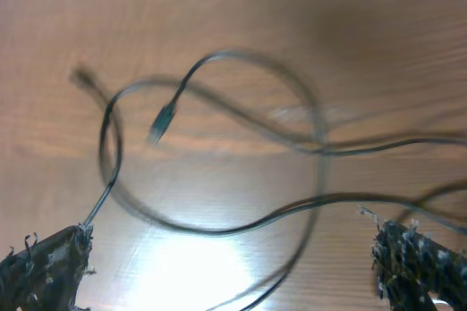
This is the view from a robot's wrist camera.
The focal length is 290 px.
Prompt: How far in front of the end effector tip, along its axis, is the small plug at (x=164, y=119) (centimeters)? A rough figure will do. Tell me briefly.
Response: Estimated 23 centimetres.

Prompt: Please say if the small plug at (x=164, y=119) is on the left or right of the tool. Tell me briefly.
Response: left

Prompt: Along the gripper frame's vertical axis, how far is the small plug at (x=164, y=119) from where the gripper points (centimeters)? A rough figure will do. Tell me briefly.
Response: Move 3 centimetres down.

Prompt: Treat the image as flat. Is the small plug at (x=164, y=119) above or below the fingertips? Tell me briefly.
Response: The small plug at (x=164, y=119) appears above the fingertips in the image.

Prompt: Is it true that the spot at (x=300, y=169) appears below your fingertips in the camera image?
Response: No.

